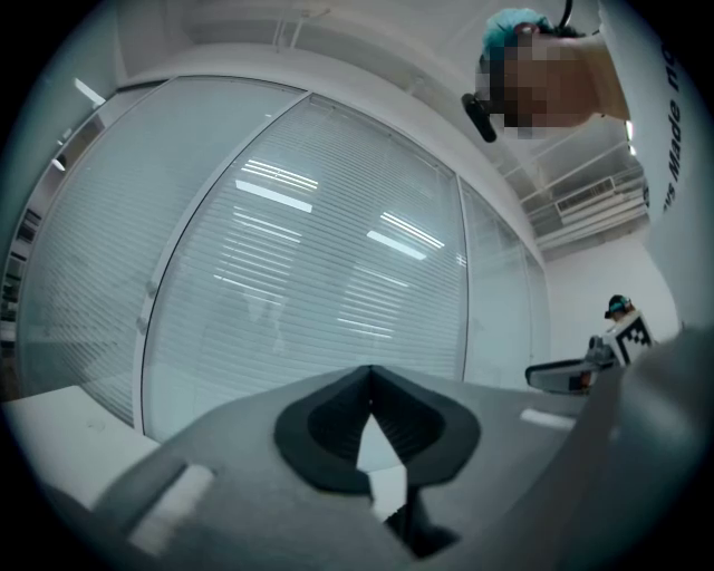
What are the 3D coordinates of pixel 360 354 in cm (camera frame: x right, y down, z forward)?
(0.6, 22.7, 52.3)

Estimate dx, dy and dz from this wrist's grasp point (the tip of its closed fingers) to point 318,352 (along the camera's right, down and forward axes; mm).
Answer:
(-127, 148, 357)

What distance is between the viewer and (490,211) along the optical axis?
1.340 meters

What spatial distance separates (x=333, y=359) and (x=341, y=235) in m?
0.418

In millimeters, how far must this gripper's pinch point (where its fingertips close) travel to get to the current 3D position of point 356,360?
446

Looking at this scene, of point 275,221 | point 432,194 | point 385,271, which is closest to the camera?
point 275,221

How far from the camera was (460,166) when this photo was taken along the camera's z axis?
128.9 cm

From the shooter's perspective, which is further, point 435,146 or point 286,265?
point 435,146

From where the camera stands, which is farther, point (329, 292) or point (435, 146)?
point (435, 146)

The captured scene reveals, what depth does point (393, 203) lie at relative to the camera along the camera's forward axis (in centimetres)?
75.5

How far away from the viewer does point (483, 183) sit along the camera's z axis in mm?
1474

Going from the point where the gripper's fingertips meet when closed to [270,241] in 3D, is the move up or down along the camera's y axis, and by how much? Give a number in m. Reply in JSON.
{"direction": "up", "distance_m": 0.186}

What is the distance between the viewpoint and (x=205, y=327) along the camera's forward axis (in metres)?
0.347

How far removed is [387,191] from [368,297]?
0.544 meters

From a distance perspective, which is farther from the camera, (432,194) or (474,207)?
(474,207)

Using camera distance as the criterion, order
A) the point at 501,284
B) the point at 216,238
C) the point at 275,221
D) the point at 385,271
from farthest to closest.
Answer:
the point at 501,284
the point at 385,271
the point at 275,221
the point at 216,238

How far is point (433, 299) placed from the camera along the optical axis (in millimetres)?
731

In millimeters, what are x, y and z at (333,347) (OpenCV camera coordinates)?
(-79, 192, 489)

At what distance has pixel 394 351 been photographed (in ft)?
1.908

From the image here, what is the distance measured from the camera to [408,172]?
0.894m

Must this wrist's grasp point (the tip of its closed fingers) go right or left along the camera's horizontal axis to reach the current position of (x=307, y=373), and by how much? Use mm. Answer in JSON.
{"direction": "left", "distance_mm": 156}

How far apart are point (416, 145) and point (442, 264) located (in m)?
0.994

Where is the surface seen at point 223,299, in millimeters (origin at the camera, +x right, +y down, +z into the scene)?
(-366, 41, 384)

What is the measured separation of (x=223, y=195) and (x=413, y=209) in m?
0.829

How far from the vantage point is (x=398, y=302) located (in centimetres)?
63.7

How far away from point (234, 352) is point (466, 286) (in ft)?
3.603

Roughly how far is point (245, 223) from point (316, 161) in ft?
1.368
